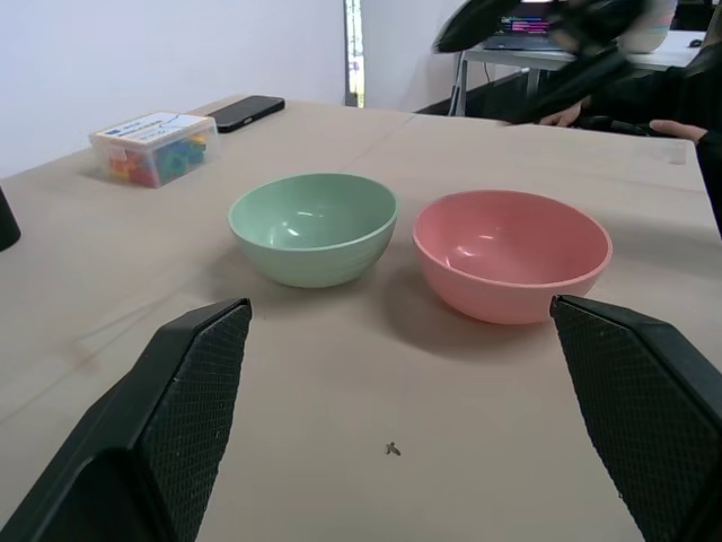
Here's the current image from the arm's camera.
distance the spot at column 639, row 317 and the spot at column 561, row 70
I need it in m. 0.239 meters
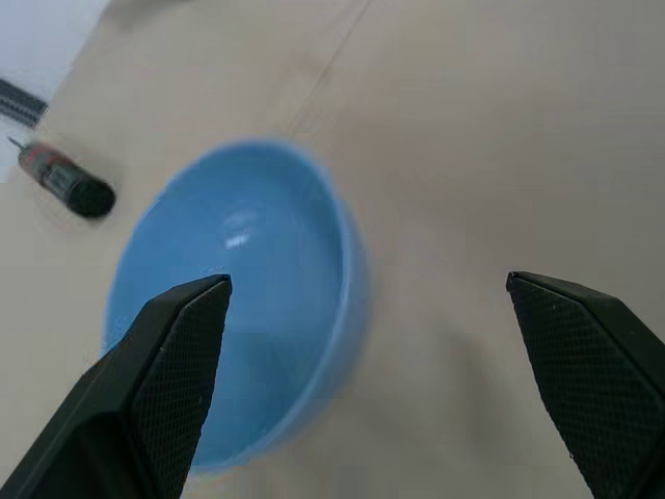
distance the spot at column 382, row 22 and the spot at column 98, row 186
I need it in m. 0.283 meters
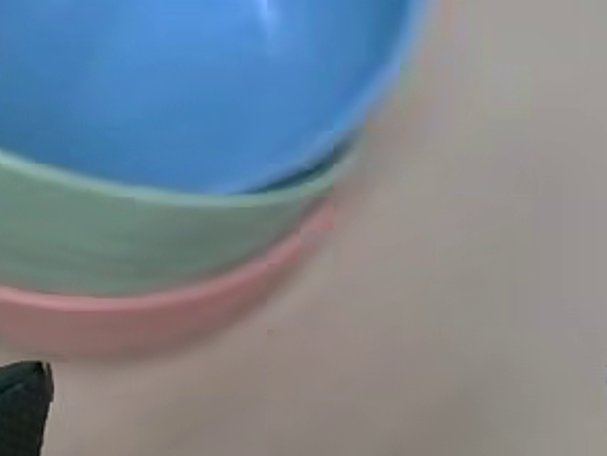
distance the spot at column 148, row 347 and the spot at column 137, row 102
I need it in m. 0.074 meters
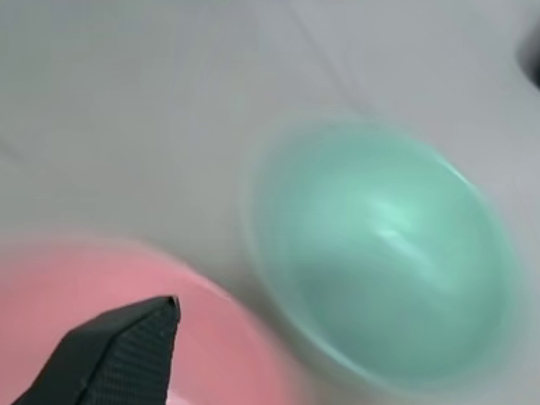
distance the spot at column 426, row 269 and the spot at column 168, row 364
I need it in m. 0.229 meters
